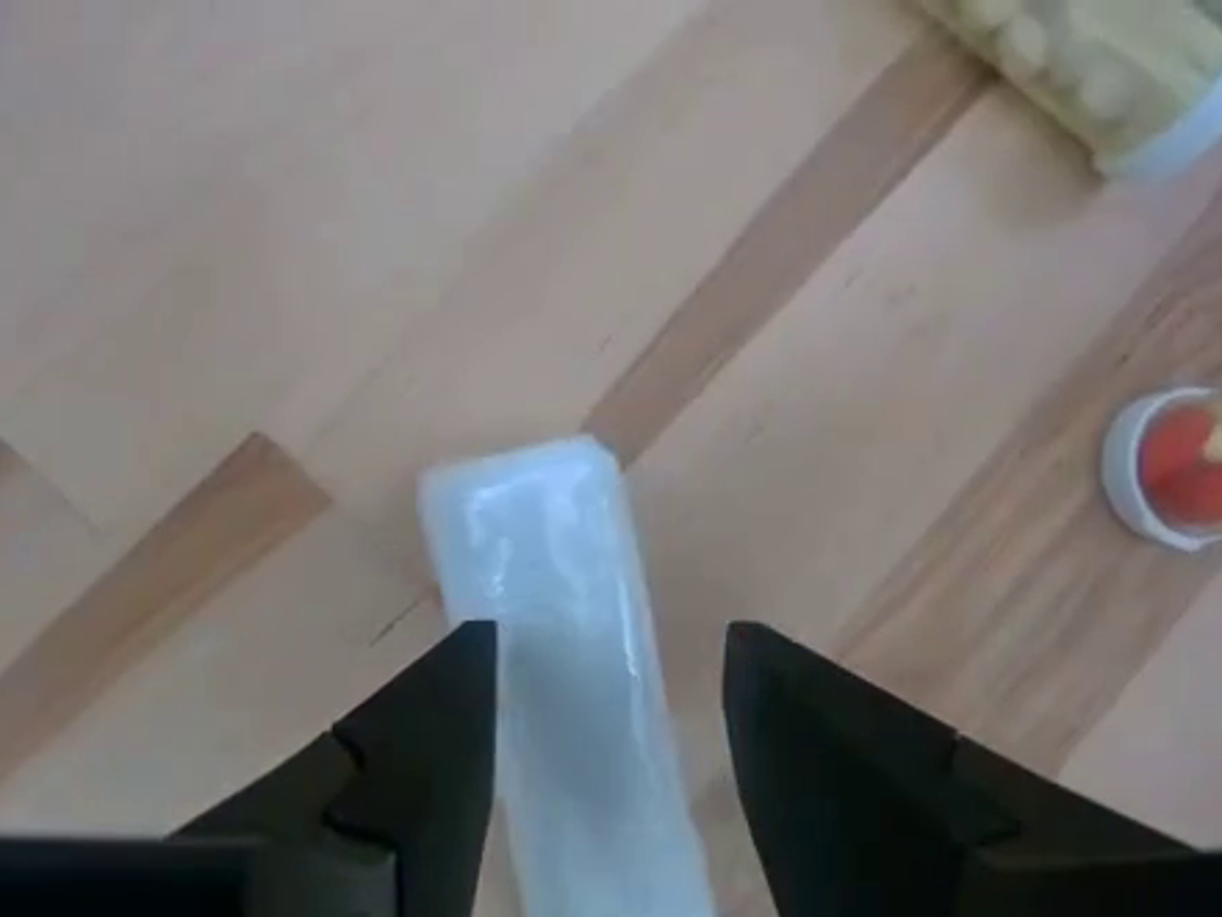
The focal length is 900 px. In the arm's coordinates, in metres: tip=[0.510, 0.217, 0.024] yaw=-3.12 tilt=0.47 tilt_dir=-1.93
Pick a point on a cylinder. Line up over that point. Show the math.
Cylinder: at (569, 727)
Going straight down, the gripper lands at: (568, 641)
Error right in the image ~ 0.000 m
Error up in the image ~ -0.013 m
Image right, in the arm's axes = (cos(yaw), sin(yaw)) = (cos(-3.12), sin(-3.12)) = (-1.000, -0.022)
Image up, in the arm's axes = (-sin(yaw), cos(yaw)) = (0.022, -1.000)
Move = error right * image right + error up * image up = 0.000 * (-1.000, -0.022) + (-0.013) * (0.022, -1.000) = (0.000, 0.013) m
New position = tip + move = (0.510, 0.217) + (0.000, 0.013) = (0.510, 0.230) m
Distance to move = sqrt(0.000**2 + 0.013**2) = 0.013 m
Lined up to begin with (within 0.02 m)? 0.013 < 0.02, so yes
